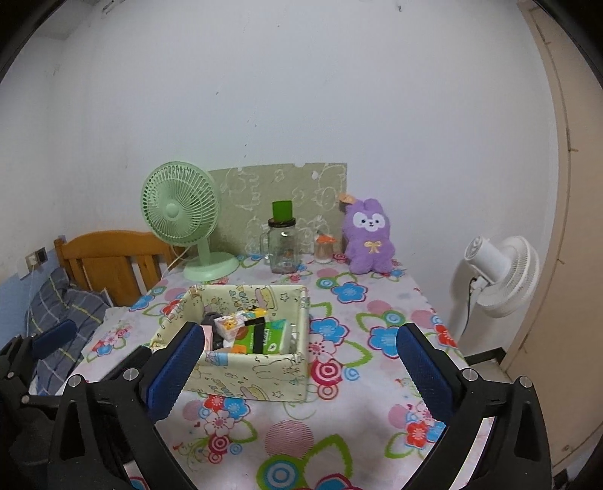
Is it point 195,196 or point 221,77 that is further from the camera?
point 221,77

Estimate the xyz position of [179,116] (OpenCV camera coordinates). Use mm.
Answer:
(-392, -465, 582)

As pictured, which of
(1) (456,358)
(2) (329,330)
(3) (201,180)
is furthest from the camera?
(3) (201,180)

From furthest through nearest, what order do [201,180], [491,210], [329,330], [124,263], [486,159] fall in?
[124,263] > [491,210] > [486,159] > [201,180] > [329,330]

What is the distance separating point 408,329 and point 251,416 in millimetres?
252

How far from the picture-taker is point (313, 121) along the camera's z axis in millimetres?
591

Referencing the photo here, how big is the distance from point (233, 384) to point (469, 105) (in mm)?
989

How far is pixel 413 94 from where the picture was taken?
1.719 feet

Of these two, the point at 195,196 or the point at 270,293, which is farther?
the point at 195,196

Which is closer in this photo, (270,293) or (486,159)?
(270,293)

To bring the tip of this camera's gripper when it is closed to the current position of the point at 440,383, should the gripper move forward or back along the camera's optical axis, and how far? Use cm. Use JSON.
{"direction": "back", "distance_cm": 6.6}

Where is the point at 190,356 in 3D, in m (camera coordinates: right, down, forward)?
(-0.049, 0.044, 0.090)

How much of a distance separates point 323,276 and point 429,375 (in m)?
0.52

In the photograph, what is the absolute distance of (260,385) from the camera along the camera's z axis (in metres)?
0.25

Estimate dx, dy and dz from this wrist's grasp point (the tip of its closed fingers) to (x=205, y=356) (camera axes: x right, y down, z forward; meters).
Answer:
(-0.106, 0.072, 0.097)

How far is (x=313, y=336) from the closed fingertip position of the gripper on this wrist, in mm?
281

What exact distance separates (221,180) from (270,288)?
0.47m

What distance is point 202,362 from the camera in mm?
231

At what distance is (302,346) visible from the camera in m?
0.24

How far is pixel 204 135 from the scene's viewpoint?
0.61 meters

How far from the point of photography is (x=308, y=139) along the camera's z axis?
2.012ft

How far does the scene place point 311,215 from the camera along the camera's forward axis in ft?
2.31

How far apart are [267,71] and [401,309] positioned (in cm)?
73.9

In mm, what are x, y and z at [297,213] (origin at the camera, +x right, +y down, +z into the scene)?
(-5, -138, 703)

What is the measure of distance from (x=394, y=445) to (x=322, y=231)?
0.61m

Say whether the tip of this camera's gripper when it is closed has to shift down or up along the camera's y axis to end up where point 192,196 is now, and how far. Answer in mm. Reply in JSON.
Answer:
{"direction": "up", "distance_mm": 175}

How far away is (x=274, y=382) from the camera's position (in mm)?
242
